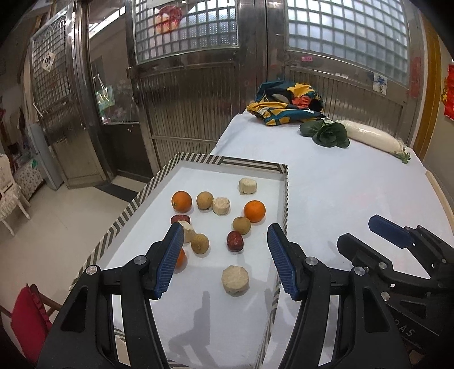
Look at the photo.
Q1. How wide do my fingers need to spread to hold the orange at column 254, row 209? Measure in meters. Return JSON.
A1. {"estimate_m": 0.031}

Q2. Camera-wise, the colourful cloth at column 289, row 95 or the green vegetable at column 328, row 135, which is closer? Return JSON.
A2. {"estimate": "green vegetable"}

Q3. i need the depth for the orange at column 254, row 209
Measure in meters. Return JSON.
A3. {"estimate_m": 0.242}

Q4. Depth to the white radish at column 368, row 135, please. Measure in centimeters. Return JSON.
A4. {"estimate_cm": 44.0}

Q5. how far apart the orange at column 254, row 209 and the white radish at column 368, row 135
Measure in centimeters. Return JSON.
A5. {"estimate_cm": 54.2}

